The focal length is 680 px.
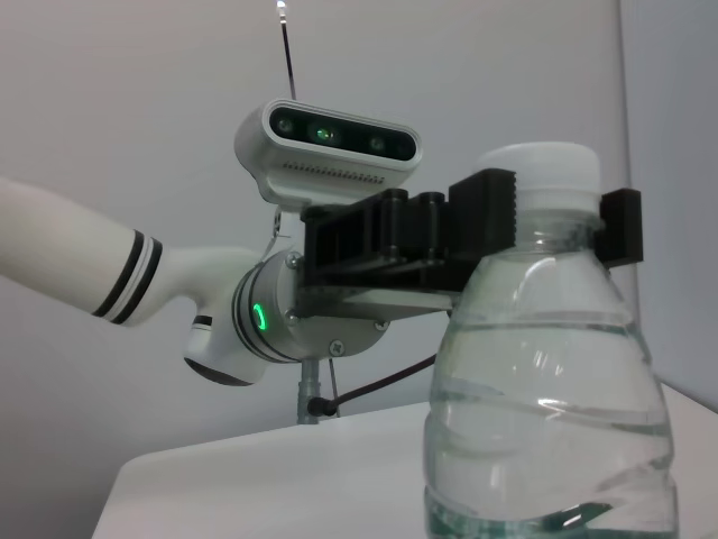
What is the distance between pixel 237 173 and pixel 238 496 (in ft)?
1.071

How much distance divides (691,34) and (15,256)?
23.68 inches

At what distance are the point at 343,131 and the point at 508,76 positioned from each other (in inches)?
20.03

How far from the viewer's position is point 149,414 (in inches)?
29.80

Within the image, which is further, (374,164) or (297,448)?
(297,448)

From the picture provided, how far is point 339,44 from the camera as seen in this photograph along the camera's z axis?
71.8 centimetres

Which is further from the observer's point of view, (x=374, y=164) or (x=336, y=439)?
(x=336, y=439)

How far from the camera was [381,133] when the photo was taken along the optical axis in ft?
0.972

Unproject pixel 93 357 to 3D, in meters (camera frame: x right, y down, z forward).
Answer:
(-0.292, 0.092, 0.732)

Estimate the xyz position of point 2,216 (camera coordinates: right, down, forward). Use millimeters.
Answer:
(-189, -29, 356)

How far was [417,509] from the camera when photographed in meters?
0.572

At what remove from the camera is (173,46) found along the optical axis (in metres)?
0.688

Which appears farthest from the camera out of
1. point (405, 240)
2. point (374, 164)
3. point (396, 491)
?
point (396, 491)

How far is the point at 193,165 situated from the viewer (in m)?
0.715

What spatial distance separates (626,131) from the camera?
0.767 m

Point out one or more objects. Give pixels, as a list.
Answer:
- bottle [550,393]

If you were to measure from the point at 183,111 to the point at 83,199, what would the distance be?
0.445ft

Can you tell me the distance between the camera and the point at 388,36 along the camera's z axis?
0.723 meters
